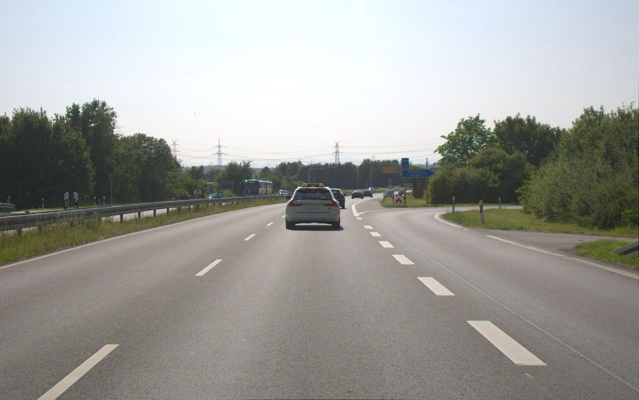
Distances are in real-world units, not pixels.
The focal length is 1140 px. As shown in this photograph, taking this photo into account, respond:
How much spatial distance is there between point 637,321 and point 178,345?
17.6ft

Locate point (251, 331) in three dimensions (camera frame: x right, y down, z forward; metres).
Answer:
(-0.69, 1.39, 11.82)

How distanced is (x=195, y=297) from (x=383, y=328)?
12.7 ft

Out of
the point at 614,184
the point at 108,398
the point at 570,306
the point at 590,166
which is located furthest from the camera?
the point at 590,166

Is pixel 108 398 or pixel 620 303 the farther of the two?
pixel 620 303

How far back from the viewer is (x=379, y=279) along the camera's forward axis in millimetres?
18309

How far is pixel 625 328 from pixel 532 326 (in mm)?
985

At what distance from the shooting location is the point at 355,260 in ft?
74.3

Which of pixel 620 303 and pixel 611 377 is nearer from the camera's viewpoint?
pixel 611 377

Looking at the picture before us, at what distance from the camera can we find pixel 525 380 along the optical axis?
29.3 ft

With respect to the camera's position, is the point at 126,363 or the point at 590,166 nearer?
the point at 126,363

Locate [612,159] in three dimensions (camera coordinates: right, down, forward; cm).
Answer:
(1507, -186, 5818)

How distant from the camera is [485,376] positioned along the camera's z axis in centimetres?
898

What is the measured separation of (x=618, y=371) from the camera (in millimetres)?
9312

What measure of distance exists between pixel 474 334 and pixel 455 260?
11274 millimetres

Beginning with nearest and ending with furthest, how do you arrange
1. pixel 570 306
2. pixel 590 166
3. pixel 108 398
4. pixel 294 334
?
pixel 108 398 < pixel 294 334 < pixel 570 306 < pixel 590 166

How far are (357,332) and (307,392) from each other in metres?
3.37

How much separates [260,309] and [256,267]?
6.58 metres

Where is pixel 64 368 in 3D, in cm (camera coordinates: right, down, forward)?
(-210, 143, 949)

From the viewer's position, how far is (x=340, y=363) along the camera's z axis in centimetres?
979

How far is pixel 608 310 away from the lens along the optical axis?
1405cm

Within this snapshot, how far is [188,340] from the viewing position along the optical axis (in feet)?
36.5

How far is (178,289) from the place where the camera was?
1633 cm
